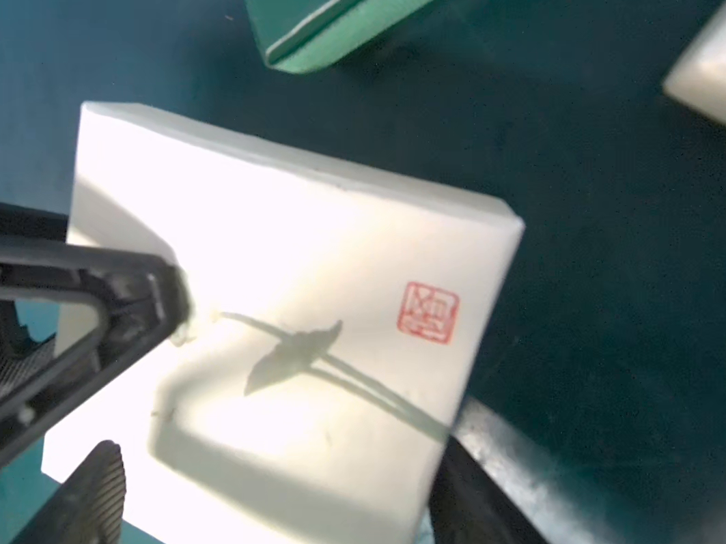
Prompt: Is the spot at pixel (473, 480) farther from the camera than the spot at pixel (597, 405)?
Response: Nope

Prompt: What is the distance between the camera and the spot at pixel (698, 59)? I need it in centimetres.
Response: 6.9 cm

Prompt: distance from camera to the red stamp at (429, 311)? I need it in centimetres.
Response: 8.4 cm

